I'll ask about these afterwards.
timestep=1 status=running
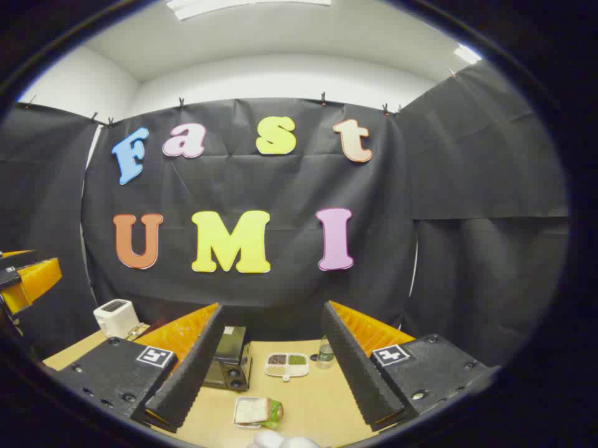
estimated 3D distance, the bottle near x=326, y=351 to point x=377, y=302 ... 44 centimetres
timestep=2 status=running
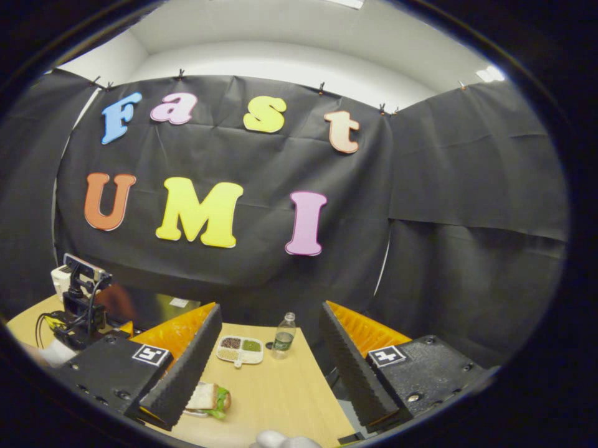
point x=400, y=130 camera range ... 89 centimetres
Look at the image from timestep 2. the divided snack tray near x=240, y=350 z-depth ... 55 centimetres
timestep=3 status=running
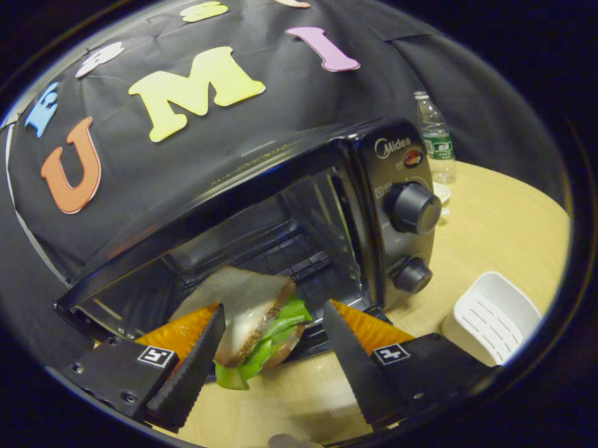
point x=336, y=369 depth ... 14 centimetres
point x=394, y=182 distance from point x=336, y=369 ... 18 centimetres
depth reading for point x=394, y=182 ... 10 centimetres
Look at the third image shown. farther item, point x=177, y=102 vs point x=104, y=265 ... point x=177, y=102
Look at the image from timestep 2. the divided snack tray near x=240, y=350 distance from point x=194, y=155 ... 89 centimetres
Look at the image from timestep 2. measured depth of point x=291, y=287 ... 84 centimetres
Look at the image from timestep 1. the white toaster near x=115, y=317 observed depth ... 47 centimetres
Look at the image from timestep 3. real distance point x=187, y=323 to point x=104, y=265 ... 7 centimetres
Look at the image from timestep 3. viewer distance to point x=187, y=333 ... 9 centimetres
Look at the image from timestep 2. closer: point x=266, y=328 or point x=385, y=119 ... point x=266, y=328
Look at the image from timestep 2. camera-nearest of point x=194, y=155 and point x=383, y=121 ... point x=194, y=155
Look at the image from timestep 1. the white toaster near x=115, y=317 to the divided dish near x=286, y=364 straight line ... 75 centimetres
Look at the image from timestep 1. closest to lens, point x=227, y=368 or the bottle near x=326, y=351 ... point x=227, y=368
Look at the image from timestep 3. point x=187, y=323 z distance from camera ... 10 centimetres
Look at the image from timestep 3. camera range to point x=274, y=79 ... 41 centimetres
